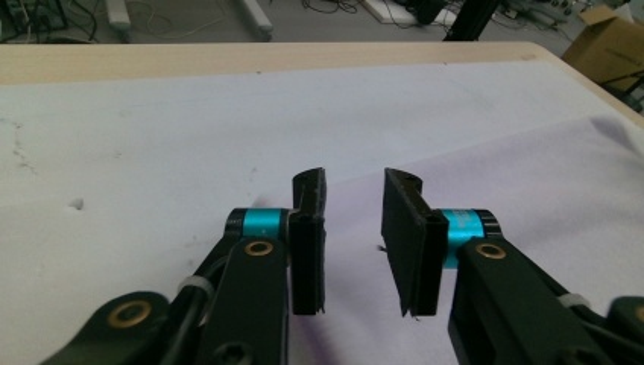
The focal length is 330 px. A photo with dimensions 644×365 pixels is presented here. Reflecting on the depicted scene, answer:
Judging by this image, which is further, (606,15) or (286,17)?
(606,15)

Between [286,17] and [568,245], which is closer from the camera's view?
[568,245]

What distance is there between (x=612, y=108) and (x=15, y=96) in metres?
0.545

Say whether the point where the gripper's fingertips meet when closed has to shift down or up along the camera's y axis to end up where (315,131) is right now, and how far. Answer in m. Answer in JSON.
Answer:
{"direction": "up", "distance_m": 0.041}

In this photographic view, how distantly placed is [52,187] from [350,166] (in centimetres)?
15.4

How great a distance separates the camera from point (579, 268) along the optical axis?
20.2cm

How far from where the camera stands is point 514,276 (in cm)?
6.2

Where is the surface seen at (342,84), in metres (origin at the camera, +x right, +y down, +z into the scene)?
(0.016, -0.079, 0.266)

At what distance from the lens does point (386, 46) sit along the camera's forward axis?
0.370 m

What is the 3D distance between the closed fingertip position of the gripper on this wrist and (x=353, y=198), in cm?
7.9

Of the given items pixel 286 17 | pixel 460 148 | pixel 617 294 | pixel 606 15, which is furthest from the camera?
pixel 606 15

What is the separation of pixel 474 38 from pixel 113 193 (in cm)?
130.7

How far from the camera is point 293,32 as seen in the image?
5.386 feet

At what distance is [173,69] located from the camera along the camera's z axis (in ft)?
0.800

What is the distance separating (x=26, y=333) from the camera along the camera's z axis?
0.115 meters

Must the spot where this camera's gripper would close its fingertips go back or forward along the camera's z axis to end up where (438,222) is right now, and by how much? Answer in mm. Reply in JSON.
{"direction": "back", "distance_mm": 39}

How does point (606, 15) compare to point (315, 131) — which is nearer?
point (315, 131)

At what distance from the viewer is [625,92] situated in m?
2.125

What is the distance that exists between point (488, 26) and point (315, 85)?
107.30 inches

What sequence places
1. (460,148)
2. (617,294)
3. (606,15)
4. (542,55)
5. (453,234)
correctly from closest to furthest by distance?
(453,234) < (617,294) < (460,148) < (542,55) < (606,15)

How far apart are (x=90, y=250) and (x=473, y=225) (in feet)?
0.484

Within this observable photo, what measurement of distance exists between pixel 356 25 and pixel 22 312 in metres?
2.024

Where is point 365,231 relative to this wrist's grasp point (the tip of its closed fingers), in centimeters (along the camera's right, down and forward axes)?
(1.4, 1.9, 6.6)

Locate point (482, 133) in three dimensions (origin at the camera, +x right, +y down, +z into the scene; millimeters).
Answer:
(132, -41, 272)

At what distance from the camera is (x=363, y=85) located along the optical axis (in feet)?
0.894

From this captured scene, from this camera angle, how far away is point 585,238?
0.726ft

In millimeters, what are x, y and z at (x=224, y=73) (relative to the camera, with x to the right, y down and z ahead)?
(-77, -85, 256)
